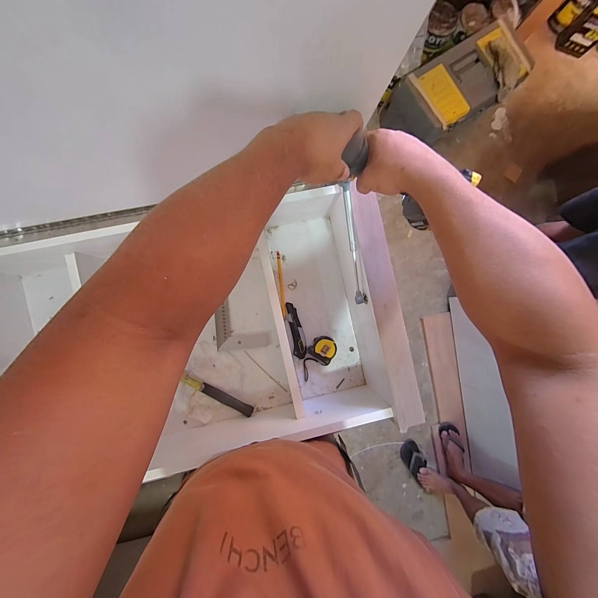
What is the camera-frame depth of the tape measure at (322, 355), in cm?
71.3
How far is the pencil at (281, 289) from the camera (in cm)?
72.1
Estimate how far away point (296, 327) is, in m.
0.705
